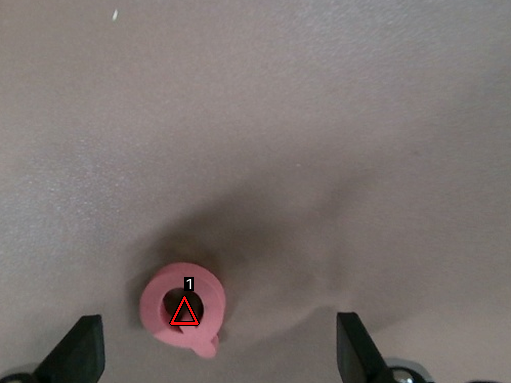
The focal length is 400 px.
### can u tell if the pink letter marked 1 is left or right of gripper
left

